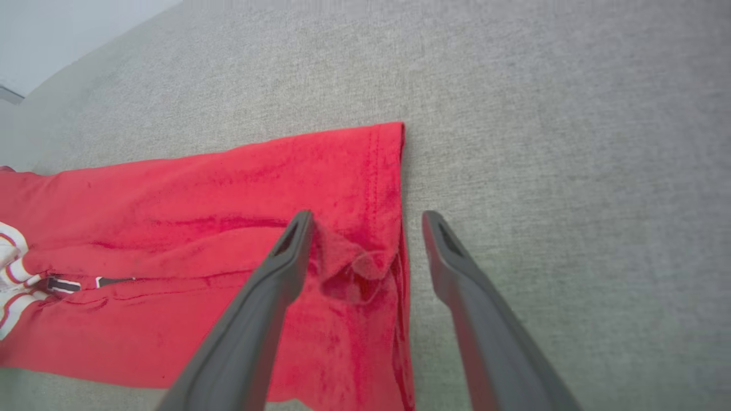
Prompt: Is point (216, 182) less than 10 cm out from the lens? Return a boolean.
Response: false

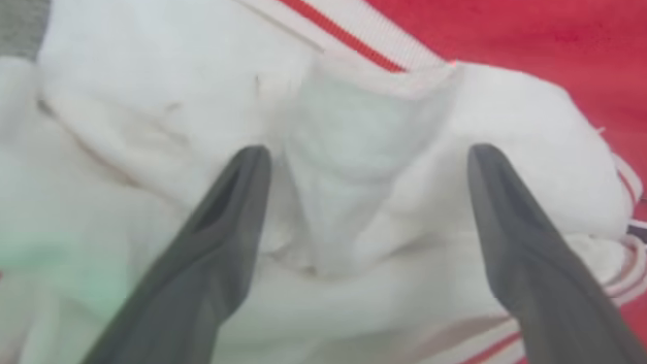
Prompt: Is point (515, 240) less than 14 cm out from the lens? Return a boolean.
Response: true

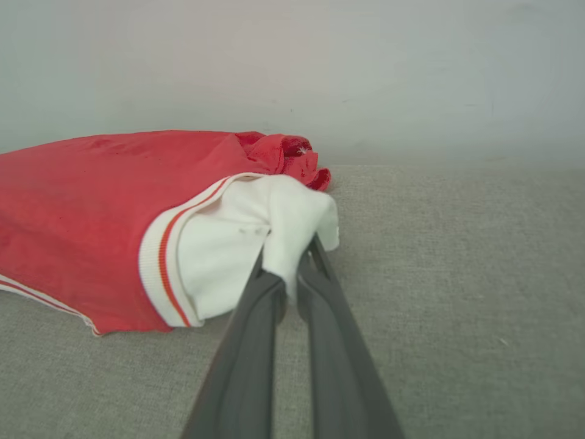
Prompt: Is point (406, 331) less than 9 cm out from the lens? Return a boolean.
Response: false

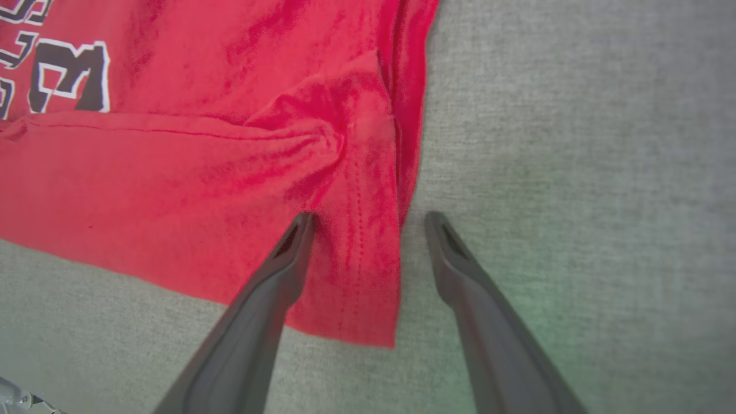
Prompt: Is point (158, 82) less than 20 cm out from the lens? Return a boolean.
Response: true

